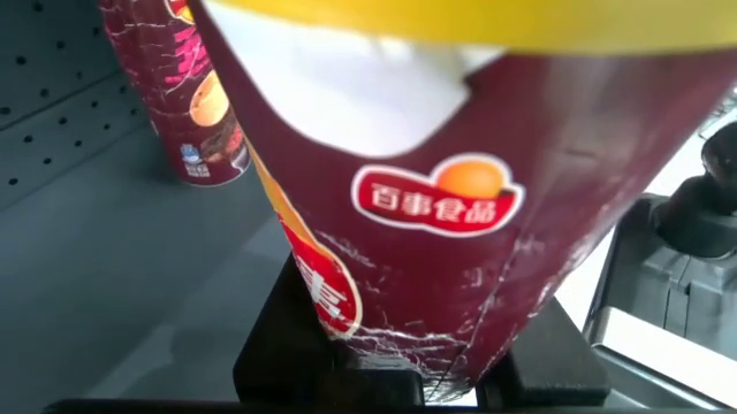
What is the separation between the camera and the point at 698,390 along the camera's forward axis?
0.343m

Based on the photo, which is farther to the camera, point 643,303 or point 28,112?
point 643,303

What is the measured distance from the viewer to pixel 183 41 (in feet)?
0.694

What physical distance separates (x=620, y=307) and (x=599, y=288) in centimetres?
2.8

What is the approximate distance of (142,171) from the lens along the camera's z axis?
1.021 ft

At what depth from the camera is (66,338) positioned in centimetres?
23.5

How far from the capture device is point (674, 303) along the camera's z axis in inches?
15.70

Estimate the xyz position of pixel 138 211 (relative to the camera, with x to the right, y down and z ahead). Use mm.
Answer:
(-177, -2, 292)

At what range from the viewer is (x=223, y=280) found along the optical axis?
27.4 cm

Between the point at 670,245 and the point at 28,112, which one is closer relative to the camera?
the point at 28,112

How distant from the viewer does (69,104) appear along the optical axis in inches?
10.68

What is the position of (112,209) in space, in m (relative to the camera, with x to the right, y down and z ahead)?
(-0.195, -0.003, 0.288)

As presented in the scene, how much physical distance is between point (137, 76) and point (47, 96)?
8.5 centimetres

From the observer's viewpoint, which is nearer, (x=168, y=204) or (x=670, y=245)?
(x=168, y=204)

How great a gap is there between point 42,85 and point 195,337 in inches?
7.71

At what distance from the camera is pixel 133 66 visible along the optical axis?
22.1cm

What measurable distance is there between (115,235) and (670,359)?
493 mm
